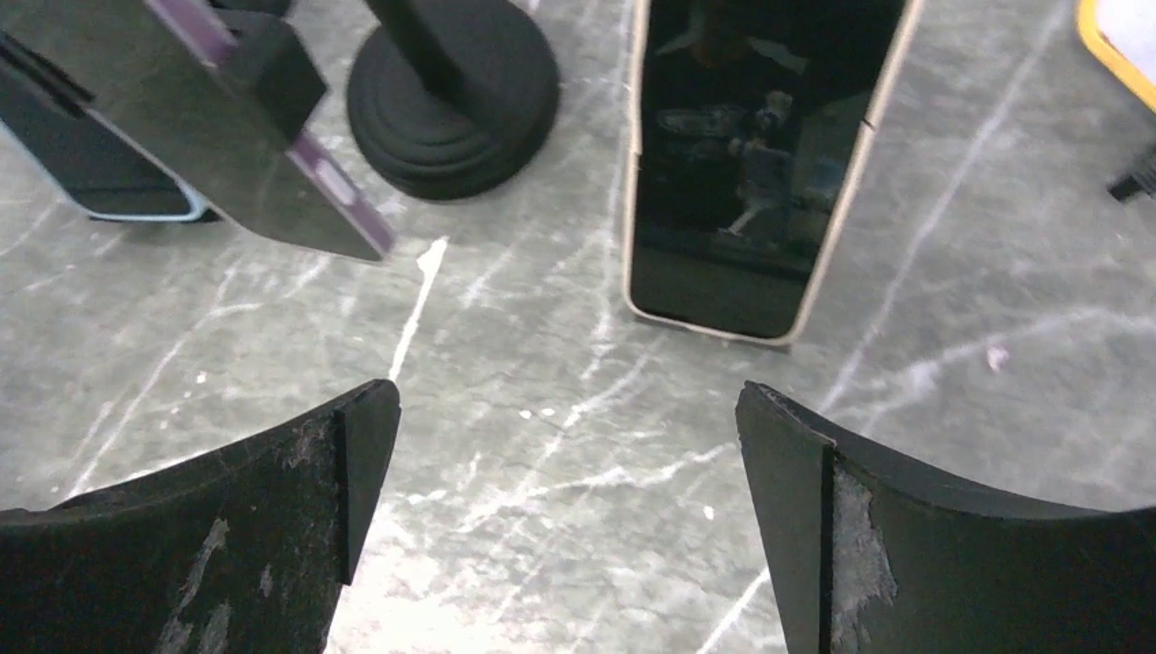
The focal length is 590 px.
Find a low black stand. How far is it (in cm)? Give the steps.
Pixel: (451, 101)
Opposite edges: (346, 100), (558, 100)
Span in the image = 558 - 346 = 212 px
Real span ≈ 11.0 cm
Depth = focal length * real span / span in the image = 590 * 11.0 / 212 = 30.6 cm
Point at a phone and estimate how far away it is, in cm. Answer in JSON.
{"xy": [764, 74], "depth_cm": 17.4}
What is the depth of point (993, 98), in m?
0.27
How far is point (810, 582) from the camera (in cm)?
10.0
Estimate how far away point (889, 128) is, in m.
0.28
